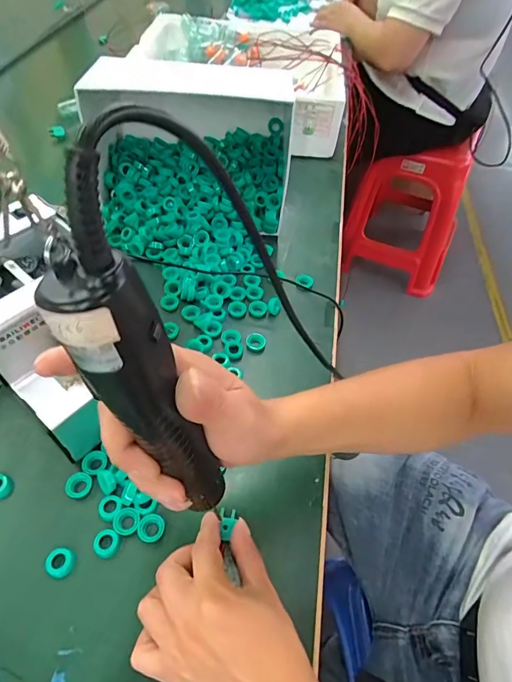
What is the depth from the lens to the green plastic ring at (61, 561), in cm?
33.4
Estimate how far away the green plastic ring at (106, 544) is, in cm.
34.3
